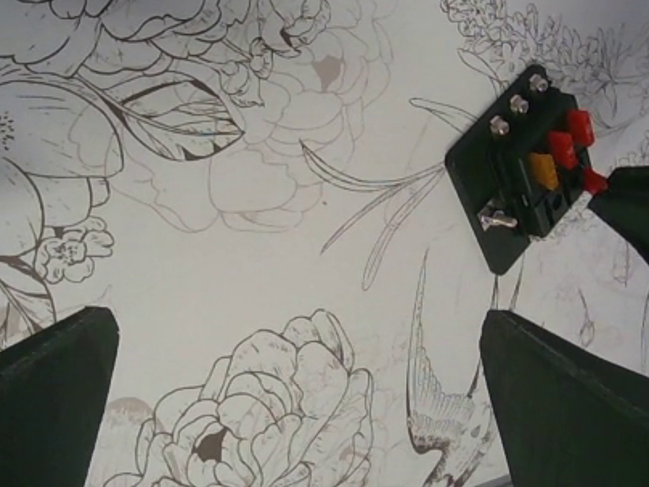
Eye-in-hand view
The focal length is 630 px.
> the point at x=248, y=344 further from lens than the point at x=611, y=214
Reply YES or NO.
NO.
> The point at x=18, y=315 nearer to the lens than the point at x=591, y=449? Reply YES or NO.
NO.
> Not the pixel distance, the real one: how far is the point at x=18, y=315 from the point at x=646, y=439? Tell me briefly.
The Euclidean distance from the point at x=18, y=315 to the point at x=646, y=439 measures 174 millimetres.
